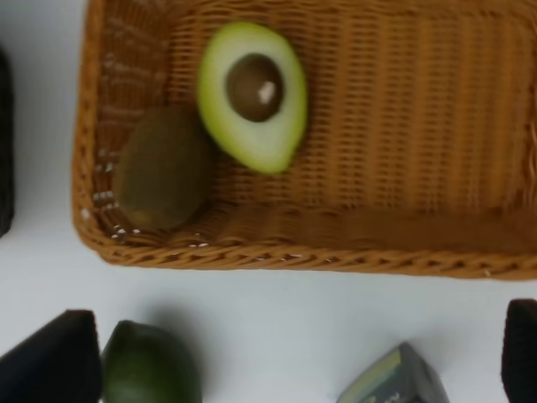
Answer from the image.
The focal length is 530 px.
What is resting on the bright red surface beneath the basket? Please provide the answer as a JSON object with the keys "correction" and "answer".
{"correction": "The surface beneath the basket is white, not bright red.", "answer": "Besides the basket, a dark green rounded object and a partly visible box-like object rest on the white surface."}

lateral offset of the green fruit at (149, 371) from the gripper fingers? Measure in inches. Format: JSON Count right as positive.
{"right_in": -3.1}

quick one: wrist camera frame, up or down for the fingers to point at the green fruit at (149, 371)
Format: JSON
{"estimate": "down"}

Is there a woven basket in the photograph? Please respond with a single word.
Yes

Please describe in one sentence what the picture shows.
The picture shows a brown woven basket on a white surface, holding a halved avocado and a brownish-green oval item, with a dark green rounded object and a partly visible box-like object outside it and dark gripper parts at the edges.

